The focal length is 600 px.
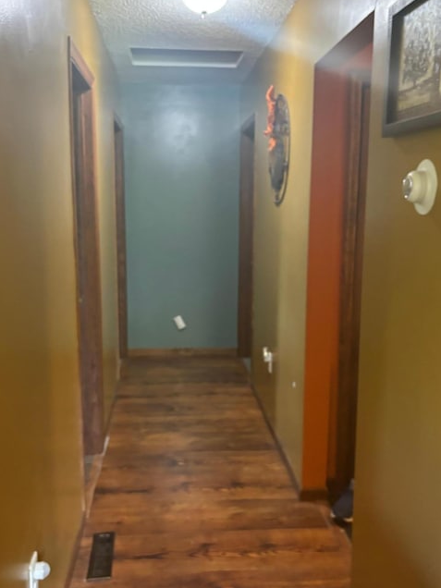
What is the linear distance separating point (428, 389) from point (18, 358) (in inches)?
40.6

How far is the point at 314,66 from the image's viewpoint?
258cm

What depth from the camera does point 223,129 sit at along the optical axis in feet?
17.0

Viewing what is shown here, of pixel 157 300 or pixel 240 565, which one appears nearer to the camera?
pixel 240 565

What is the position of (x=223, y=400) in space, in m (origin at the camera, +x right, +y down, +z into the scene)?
(0.02, 0.76, 4.28)

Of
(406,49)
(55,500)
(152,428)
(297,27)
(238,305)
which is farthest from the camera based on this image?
(238,305)

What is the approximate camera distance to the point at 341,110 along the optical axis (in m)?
2.63

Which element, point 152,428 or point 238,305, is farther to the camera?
point 238,305

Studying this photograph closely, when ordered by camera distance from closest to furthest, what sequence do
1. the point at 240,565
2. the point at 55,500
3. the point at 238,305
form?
the point at 55,500 < the point at 240,565 < the point at 238,305

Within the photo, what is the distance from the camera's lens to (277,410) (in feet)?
11.6

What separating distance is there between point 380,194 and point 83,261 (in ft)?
5.99

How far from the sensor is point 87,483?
303 centimetres

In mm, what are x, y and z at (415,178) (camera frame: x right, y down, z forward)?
(471, -278, 1453)

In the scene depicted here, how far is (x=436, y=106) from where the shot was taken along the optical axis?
1378mm

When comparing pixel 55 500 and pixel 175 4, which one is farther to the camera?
pixel 175 4

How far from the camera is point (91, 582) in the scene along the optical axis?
2.29 m

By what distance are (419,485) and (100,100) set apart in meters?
2.72

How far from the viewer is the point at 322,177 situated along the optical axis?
2.66 metres

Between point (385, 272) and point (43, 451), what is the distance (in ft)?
3.83

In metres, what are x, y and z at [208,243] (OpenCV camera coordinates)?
(-0.11, -0.44, 5.30)

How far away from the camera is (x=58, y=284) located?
6.79 ft

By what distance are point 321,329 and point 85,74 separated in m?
1.58

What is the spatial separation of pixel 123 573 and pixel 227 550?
44 cm
